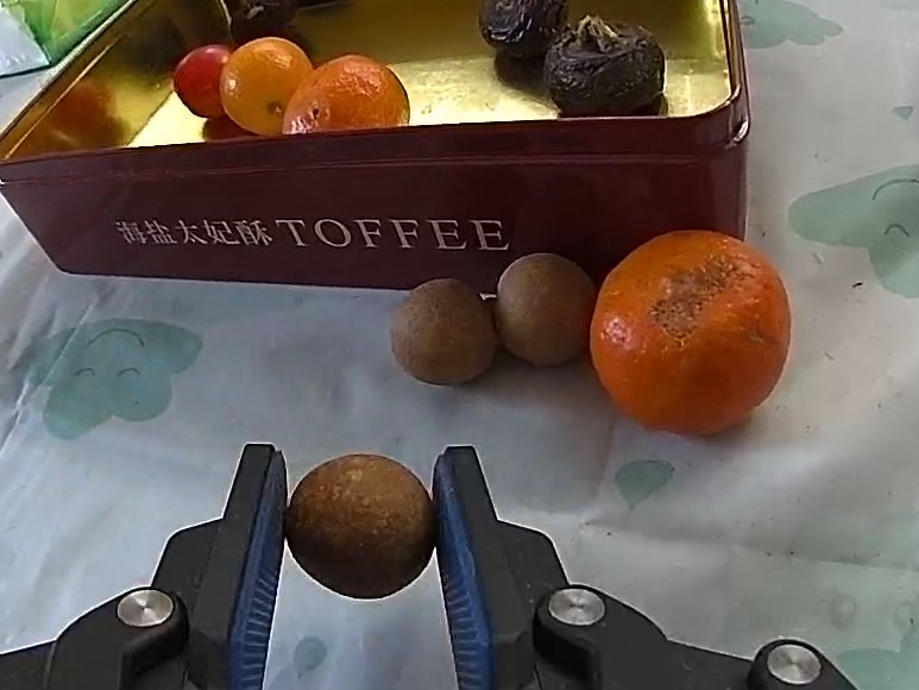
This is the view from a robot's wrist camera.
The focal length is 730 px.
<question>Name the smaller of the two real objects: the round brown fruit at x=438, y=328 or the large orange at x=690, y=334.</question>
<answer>the round brown fruit</answer>
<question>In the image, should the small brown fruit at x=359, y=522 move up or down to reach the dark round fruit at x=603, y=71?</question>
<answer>up</answer>
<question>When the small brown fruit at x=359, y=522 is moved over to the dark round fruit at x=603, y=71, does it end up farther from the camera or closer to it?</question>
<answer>farther</answer>
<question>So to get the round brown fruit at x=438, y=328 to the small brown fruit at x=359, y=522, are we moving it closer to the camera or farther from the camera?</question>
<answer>closer</answer>
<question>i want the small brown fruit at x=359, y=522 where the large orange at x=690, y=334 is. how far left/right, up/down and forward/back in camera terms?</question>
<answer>right: 6.0 centimetres / up: 2.6 centimetres / forward: 1.8 centimetres</answer>
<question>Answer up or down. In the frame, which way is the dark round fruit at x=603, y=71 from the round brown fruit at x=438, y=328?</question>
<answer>up</answer>
